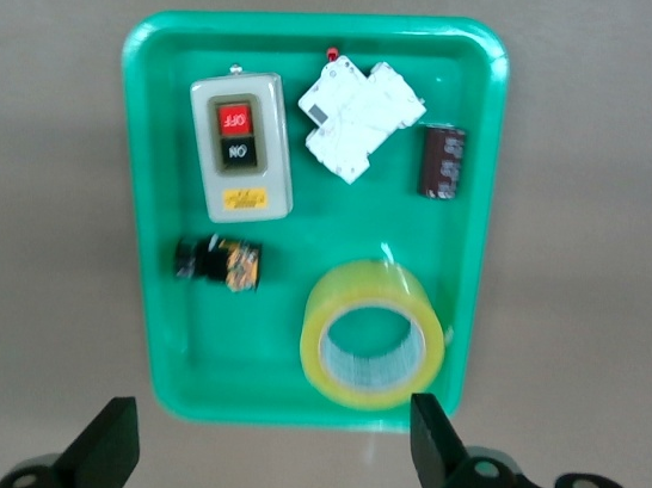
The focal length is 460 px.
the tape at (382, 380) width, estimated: 10.6 cm
